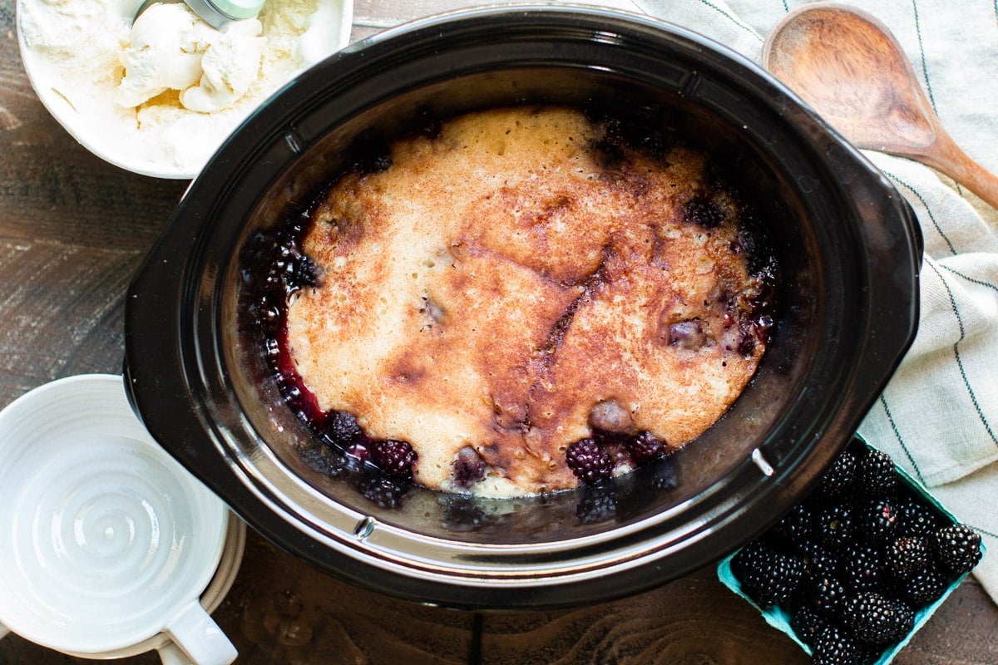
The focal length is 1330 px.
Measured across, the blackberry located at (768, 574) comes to 2.6 cm.
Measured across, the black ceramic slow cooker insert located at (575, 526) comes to 32.1 cm.
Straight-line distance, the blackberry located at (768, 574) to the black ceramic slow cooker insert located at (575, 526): 9.6 cm.
